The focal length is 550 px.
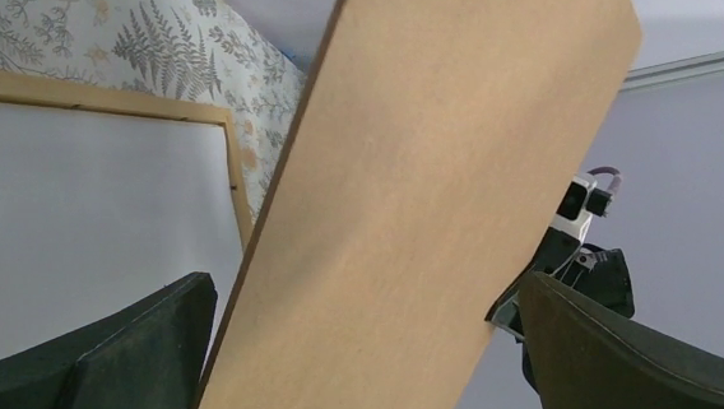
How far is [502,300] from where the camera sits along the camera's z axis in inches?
16.23

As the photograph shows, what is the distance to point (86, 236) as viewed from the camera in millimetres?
384

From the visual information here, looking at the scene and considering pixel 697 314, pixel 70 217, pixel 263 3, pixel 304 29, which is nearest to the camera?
pixel 70 217

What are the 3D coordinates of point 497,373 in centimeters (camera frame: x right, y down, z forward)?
(25.2, 31.5, 100.6)

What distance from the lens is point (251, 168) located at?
24.57 inches

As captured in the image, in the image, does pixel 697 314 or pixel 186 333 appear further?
pixel 697 314

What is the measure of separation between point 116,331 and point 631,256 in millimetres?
1001

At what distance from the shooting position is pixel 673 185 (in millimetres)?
944

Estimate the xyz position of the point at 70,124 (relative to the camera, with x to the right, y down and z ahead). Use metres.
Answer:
(-0.204, -0.056, 0.388)

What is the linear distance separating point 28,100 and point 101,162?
0.228 ft

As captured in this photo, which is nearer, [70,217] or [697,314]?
[70,217]

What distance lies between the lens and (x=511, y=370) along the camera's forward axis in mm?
1000

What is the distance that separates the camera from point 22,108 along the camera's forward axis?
0.351 metres

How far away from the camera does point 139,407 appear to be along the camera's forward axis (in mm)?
101

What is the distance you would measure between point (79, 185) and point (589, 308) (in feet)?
1.209

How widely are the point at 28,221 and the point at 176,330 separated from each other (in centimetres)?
27.9

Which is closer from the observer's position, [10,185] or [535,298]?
[535,298]

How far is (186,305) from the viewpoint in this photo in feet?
0.415

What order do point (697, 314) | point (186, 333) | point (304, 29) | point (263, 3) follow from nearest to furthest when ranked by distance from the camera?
point (186, 333) → point (263, 3) → point (304, 29) → point (697, 314)

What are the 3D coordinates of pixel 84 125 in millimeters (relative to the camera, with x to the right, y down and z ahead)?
(-200, -57, 399)

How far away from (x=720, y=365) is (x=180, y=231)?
457 mm

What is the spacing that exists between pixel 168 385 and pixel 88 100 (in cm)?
34.6

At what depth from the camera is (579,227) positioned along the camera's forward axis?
19.24 inches
